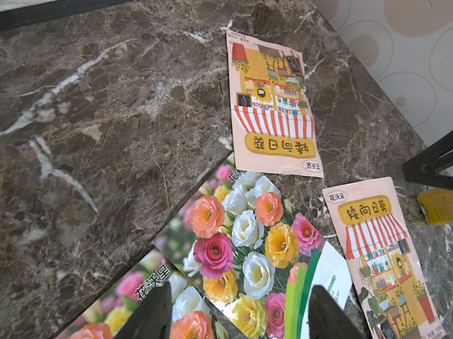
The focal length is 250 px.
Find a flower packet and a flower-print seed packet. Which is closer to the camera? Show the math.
Flower packet: pixel (364, 206), depth ~ 29.1 cm
Flower-print seed packet: pixel (239, 239), depth ~ 21.6 cm
Comparison: 21.6 < 29.1
Answer: flower-print seed packet
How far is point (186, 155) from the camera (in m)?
0.228
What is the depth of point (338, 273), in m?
0.248
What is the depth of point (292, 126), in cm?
29.3
